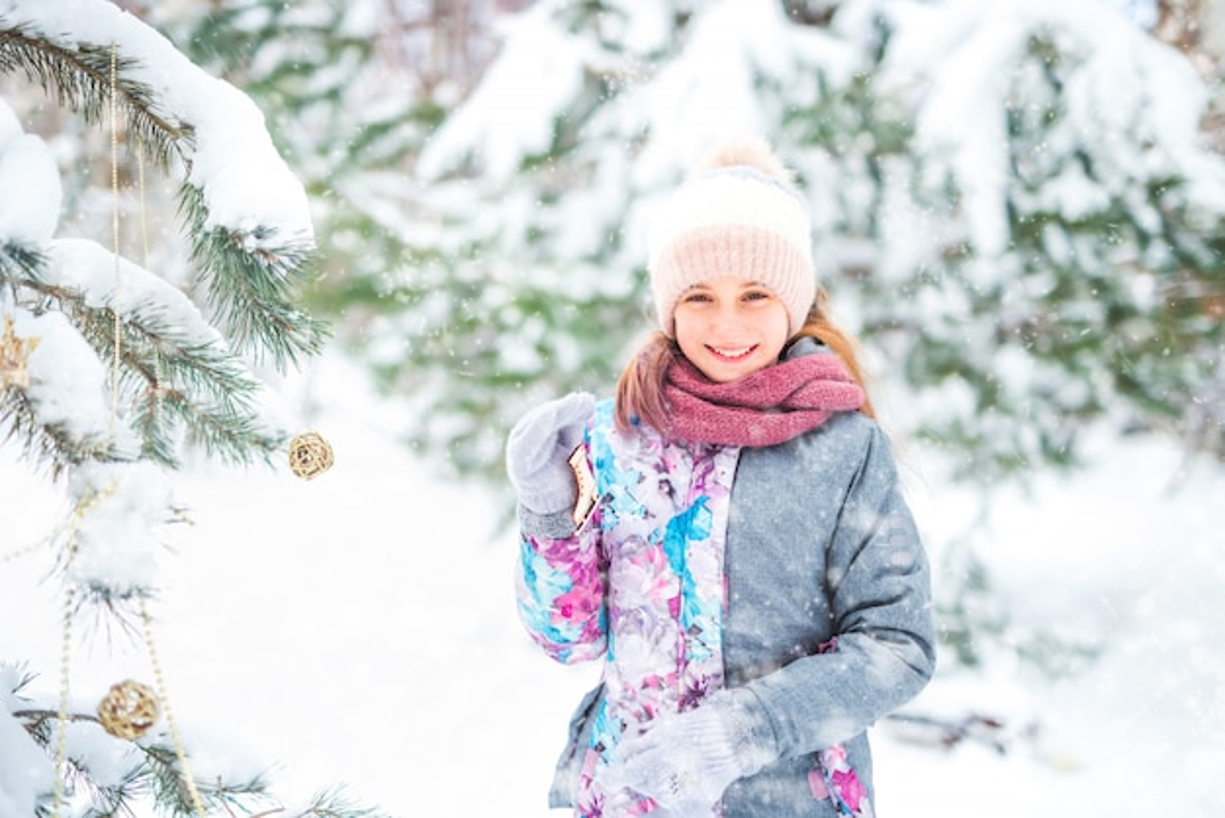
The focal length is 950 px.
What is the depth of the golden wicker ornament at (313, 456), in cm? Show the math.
Edge pixels: (310, 431), (310, 480)
Physical size ≈ 6.7 cm
Apparent size = 480 − 431 = 49 px
Depth = focal length × physical size / apparent size = 950 × 6.7 / 49 = 129.9 cm
